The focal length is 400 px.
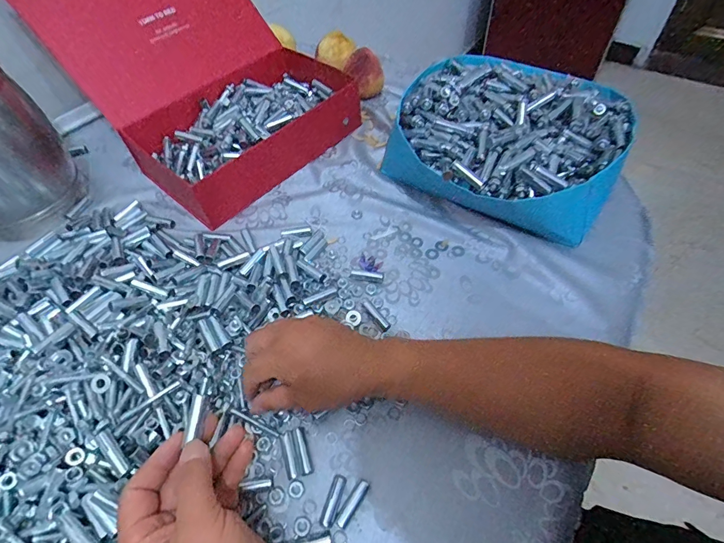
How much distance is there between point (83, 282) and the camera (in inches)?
17.22

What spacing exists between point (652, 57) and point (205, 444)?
9.392 feet

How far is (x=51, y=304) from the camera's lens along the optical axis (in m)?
0.424

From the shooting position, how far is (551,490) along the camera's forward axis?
13.34 inches

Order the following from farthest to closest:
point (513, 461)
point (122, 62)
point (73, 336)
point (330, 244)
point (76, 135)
1. point (76, 135)
2. point (122, 62)
3. point (330, 244)
4. point (73, 336)
5. point (513, 461)

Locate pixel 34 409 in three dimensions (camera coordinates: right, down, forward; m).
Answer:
(-0.285, 0.120, 0.346)

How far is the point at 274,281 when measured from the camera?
45.0 cm

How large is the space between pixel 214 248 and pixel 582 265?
0.443 m

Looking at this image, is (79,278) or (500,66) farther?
(500,66)

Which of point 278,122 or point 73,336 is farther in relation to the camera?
point 278,122

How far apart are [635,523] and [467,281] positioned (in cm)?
33.2

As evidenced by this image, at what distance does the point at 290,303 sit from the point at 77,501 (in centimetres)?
24.2

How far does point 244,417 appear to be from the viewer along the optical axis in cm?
37.0

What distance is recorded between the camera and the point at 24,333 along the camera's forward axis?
403 millimetres

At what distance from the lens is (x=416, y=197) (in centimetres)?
54.9

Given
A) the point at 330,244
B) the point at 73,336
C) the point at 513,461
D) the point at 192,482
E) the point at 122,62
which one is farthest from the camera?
the point at 122,62

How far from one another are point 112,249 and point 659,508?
2.294 feet

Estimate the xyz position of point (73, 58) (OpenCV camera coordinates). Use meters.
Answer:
(-0.377, -0.279, 0.519)

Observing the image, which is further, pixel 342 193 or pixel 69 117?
pixel 69 117

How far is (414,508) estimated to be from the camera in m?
0.335

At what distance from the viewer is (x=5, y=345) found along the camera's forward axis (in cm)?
39.5

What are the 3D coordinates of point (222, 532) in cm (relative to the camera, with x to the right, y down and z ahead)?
(-8.5, 16.1, 24.4)

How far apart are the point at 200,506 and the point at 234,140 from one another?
455 millimetres
